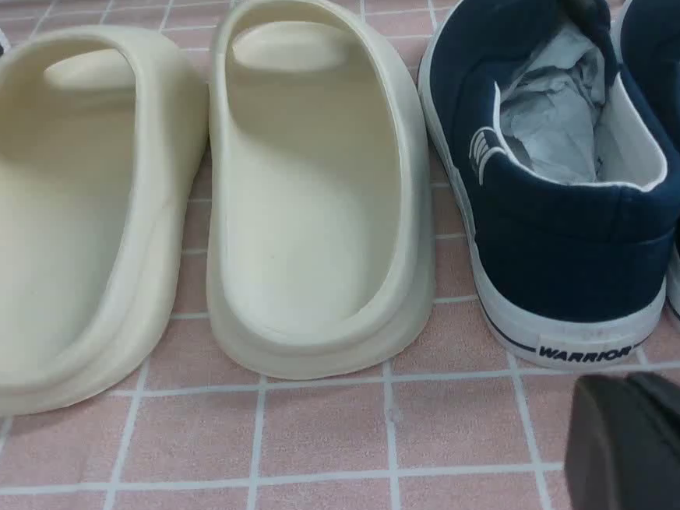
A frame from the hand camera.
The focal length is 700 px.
If I'm looking through this camera, how far away is the surface at x=100, y=254? Answer in a sentence.
The camera sees the surface at x=100, y=254 at a depth of 31.4 centimeters.
For this image, is the camera closer to the surface at x=32, y=501 or not, when compared with the surface at x=410, y=110? Yes or no?
yes
Estimate the camera's range to the surface at x=296, y=340. Answer in a sentence.
The picture puts the surface at x=296, y=340 at a depth of 25.5 centimeters.
Depth order question: does the surface at x=502, y=44 come after the surface at x=137, y=459 going away from the camera? Yes or no?
yes
Find the distance between the surface at x=410, y=110 and the surface at x=502, y=44. Answer in a sentence.
Measured point to point, the surface at x=410, y=110 and the surface at x=502, y=44 are 5.1 centimeters apart.
Give the 3D distance separating the surface at x=100, y=254 and the surface at x=234, y=399. Answer in a sentence.
From the surface at x=100, y=254 to the surface at x=234, y=399 it is 9.5 centimeters.
Camera-to-surface at x=234, y=399 range? Answer in a sentence.
From the viewpoint of this photo, the surface at x=234, y=399 is 27.3 centimeters away.
Distance, the surface at x=296, y=340 to the surface at x=137, y=459? Answer in a sentence.
The distance separating the surface at x=296, y=340 and the surface at x=137, y=459 is roughly 7.2 centimeters.
